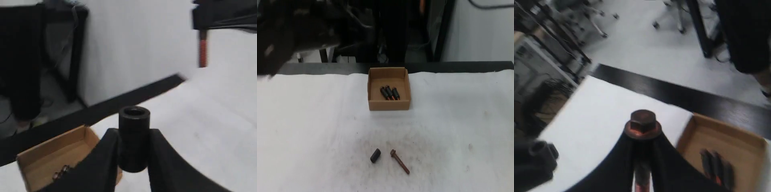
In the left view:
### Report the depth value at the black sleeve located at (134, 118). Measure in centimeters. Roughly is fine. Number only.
10

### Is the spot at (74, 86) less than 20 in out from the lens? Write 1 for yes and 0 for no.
0

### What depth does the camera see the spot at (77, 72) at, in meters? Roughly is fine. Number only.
1.40

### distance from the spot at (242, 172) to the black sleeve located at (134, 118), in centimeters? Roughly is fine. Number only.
60

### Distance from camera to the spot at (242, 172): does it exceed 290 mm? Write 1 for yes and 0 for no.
1

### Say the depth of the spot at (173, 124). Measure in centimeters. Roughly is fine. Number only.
68

